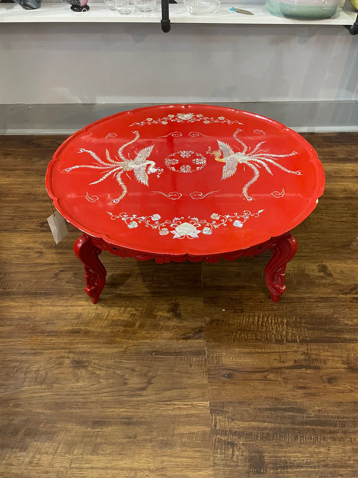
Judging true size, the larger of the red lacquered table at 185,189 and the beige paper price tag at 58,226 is the red lacquered table.
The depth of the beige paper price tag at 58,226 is 161 cm.
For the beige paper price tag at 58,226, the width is 4 cm.
